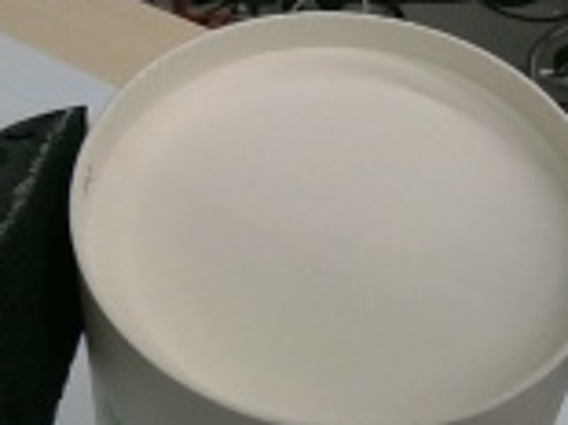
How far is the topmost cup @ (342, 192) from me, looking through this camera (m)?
It's about 0.092 metres away.

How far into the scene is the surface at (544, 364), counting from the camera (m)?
About 0.078 metres from the camera.

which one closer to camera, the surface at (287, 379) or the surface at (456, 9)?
That's the surface at (287, 379).

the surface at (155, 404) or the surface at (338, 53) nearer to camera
The surface at (155, 404) is the nearer one.

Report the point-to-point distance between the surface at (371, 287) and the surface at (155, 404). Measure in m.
0.025 metres or so.

